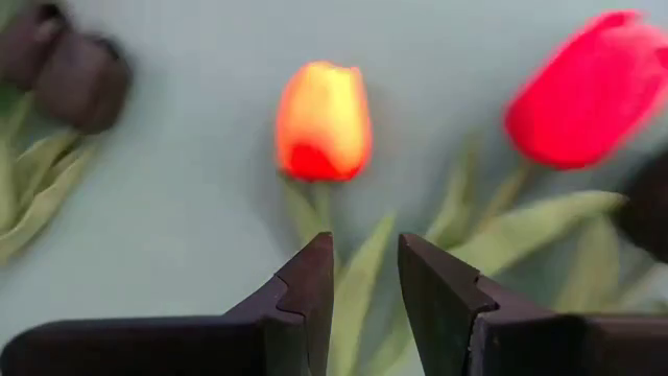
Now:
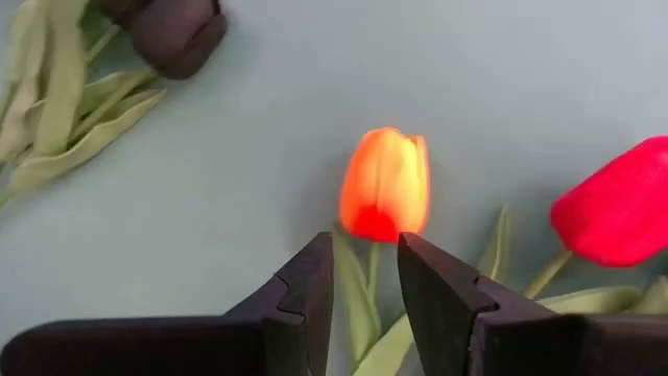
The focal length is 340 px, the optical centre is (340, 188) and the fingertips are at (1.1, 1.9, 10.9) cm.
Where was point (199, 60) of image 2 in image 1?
[114, 108]
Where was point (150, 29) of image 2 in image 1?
[53, 92]
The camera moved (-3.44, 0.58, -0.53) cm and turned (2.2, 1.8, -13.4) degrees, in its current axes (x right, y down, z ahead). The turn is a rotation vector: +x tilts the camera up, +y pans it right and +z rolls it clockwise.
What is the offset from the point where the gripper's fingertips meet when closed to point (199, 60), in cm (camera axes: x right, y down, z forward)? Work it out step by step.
Same point in image 1: (114, 108)
Lens distortion: small
Without the rotation = (114, 108) rotated by (-2.2, -1.8, 13.4) degrees = (125, 68)
Disparity in x = 125 - 199 = -74 px
Pixels from centre = 125 - 340 = -215 px
Depth = (focal length · move right - pixels from centre · move ahead) / disparity = (340 · (-3.44) - (-215) · (-0.53)) / (-74) = (-1169.6 - 113.95) / (-74) = -1283.55 / (-74) = 17.3 cm
Right of the camera = (x - centre x) · depth / focal length = (199 - 340) · 17.3 / 340 = -7.2 cm
Down from the camera = (y - centre y) · depth / focal length = (60 - 188) · 17.3 / 340 = -6.5 cm
From the fingertips = (right, down, depth) - fingertips = (-7.2, -6.5, 17.3) - (1.1, 1.9, 10.9) = (-8.3, -8.4, 6.4) cm
Between the fingers? no
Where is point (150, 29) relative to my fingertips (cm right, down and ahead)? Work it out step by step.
Same point in image 1: (53, 92)
Lens distortion: small
Without the rotation = (53, 92) rotated by (-2.2, -1.8, 13.4) degrees = (68, 38)
Disparity in x = 68 - 150 = -82 px
Pixels from centre = 68 - 340 = -272 px
Depth = (focal length · move right - pixels from centre · move ahead) / disparity = (340 · (-3.44) - (-272) · (-0.53)) / (-82) = (-1169.6 - 144.16) / (-82) = -1313.76 / (-82) = 16.0 cm
Right of the camera ≈ -9.1 cm
Down from the camera ≈ -7.6 cm
From the fingertips = (right, down, depth) - fingertips = (-9.1, -7.6, 16.0) - (1.1, 1.9, 10.9) = (-10.2, -9.5, 5.1) cm
Between the fingers? no
